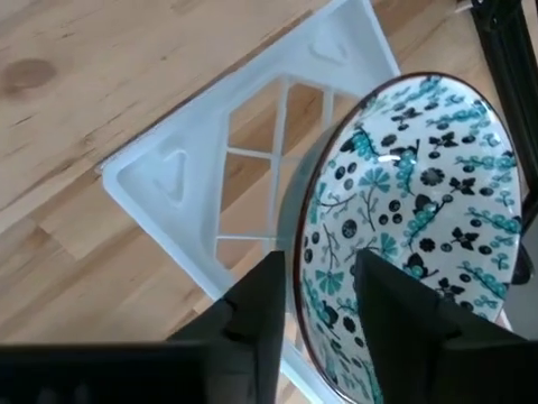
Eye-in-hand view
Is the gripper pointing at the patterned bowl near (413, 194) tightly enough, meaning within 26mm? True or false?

false

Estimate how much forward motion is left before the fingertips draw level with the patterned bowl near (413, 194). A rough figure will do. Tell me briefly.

The patterned bowl near (413, 194) is 66mm ahead.

